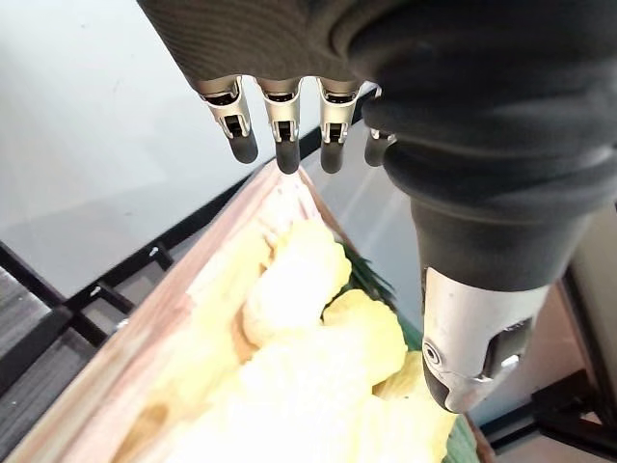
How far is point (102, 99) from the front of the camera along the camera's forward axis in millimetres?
600

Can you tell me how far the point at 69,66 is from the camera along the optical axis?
0.56 meters

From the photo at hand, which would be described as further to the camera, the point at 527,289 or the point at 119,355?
the point at 119,355

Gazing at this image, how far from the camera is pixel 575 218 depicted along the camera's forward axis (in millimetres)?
62

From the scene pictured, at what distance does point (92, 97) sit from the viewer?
1.951 ft

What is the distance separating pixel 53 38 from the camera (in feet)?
1.76

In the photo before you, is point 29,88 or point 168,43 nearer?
point 168,43

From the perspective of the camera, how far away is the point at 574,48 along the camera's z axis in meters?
0.04

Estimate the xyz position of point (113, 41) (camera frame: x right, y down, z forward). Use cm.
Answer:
(-38.9, -37.8, 56.0)

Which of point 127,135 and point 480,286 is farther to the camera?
point 127,135

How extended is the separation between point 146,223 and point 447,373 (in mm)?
796

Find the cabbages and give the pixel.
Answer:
(298, 289)

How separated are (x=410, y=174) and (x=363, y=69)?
0.03 m

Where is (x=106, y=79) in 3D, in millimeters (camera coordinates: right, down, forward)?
(-420, -320, 585)

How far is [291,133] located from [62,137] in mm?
695

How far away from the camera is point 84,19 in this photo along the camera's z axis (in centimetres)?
53.4

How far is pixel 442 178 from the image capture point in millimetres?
65
